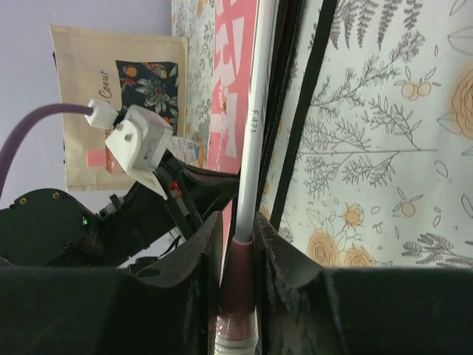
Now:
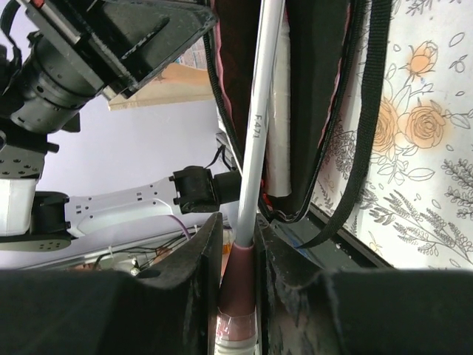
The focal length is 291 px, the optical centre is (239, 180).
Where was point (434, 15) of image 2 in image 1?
[360, 189]
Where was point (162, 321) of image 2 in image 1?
on the gripper
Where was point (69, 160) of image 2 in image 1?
hidden
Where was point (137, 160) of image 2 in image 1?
hidden
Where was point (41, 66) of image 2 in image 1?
moved
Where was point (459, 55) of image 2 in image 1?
[377, 221]
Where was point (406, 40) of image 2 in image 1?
[342, 198]
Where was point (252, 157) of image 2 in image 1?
moved
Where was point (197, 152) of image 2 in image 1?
hidden
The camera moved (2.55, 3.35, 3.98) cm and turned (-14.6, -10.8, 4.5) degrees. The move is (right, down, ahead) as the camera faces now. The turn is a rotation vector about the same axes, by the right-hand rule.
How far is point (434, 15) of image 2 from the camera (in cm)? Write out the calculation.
Same point in image 1: (360, 189)
Lens distortion: small
Without the rotation = (360, 189) rotated by (14.6, 10.8, -4.5) degrees = (433, 97)
Shift in y = 97 - 15 = 82 px
Pixels from centre = 97 - 180 = -83 px
Depth = (focal length * move down - pixels from centre * move ahead) / shift = (291 * 3.35 - (-83) * 3.98) / 82 = (974.85 - (-330.34)) / 82 = 1305.19 / 82 = 15.9 cm
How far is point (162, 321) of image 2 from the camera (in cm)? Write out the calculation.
Same point in image 1: it moves with the camera, so can't triangulate
Depth by eye ~ 4.3 cm
